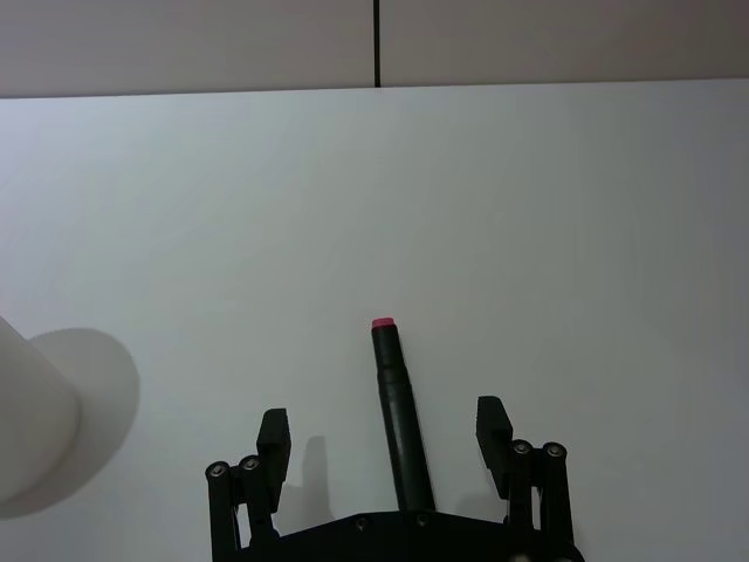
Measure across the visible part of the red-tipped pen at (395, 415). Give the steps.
Real size ≈ 1.6 cm
Endpoints: (384, 418), (416, 412)
Size in the image = sqrt((416 - 384)^2 + (418 - 412)^2) = 33 px
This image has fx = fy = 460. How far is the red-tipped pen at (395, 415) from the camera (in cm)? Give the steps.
Distance from the camera = focal length * real size / size in the image = 460 * 1.6 / 33 = 22.3 cm
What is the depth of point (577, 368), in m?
0.258
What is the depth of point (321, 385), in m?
0.258
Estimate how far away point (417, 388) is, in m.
0.255
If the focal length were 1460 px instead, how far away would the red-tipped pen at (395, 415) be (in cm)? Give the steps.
Distance from the camera = focal length * real size / size in the image = 1460 * 1.6 / 33 = 70.8 cm
